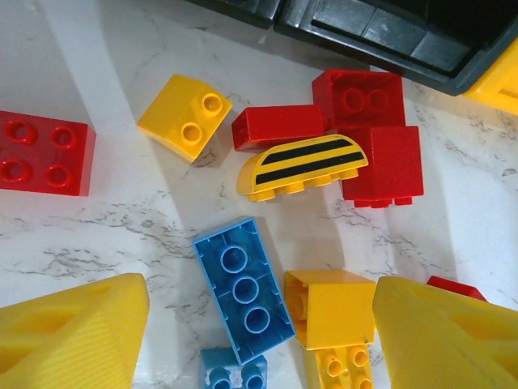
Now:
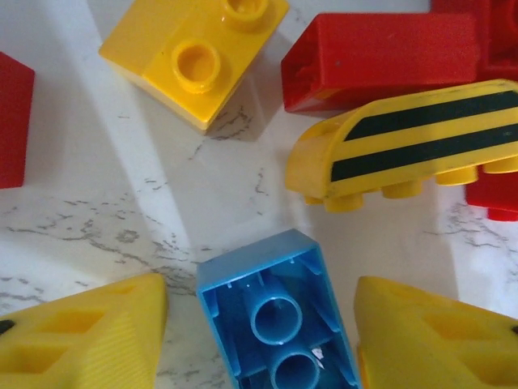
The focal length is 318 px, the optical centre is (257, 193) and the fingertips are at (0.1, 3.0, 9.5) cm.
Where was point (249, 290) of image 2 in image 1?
[219, 249]
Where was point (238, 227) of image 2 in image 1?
[211, 216]
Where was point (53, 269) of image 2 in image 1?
[104, 244]
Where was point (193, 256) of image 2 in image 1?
[185, 234]
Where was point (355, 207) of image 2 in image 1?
[269, 196]
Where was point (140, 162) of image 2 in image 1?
[154, 181]
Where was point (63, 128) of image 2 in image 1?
[111, 163]
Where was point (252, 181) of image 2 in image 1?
[218, 190]
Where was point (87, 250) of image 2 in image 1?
[124, 232]
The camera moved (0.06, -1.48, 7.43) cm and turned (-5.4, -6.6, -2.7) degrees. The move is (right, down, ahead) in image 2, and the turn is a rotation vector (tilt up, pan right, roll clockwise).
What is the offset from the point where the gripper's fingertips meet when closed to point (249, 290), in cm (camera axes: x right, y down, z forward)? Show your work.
Same point in image 1: (219, 249)
Lens distortion: small
Corrected for the turn = (219, 249) rotated by (5.4, 6.6, 2.7) degrees = (254, 217)
Disparity in y = 217 - 290 = -73 px
Pixels from centre = 217 - 193 = 24 px
Depth = (focal length × move down - pixels from centre × move ahead) / disparity = (318 × (-1.48) - 24 × 7.43) / (-73) = (-470.64 - 178.32) / (-73) = -648.96 / (-73) = 8.9 cm
Right of the camera = (x - centre x) × depth / focal length = (249 - 257) × 8.9 / 318 = -0.2 cm
Down from the camera = (y - centre y) × depth / focal length = (290 - 193) × 8.9 / 318 = 2.7 cm
From the fingertips = (right, down, depth) - fingertips = (-0.2, 2.7, 8.9) - (0.1, 3.0, 9.5) = (-0.3, -0.3, -0.6) cm
Would the fingertips close on that exact spot? yes
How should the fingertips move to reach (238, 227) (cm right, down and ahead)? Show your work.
Same point in image 1: (211, 216)
Lens distortion: small
Corrected for the turn = (211, 216) rotated by (5.4, 6.6, 2.7) degrees = (248, 185)
Disparity in y = 185 - 227 = -42 px
Pixels from centre = 185 - 193 = -8 px
Depth = (focal length × move down - pixels from centre × move ahead) / disparity = (318 × (-1.48) - (-8) × 7.43) / (-42) = (-470.64 - (-59.44)) / (-42) = -411.2 / (-42) = 9.8 cm
Right of the camera = (x - centre x) × depth / focal length = (238 - 257) × 9.8 / 318 = -0.6 cm
Down from the camera = (y - centre y) × depth / focal length = (227 - 193) × 9.8 / 318 = 1.0 cm
From the fingertips = (right, down, depth) - fingertips = (-0.6, 1.0, 9.8) - (0.1, 3.0, 9.5) = (-0.7, -2.0, 0.3) cm
Would the fingertips close on that exact spot? maybe
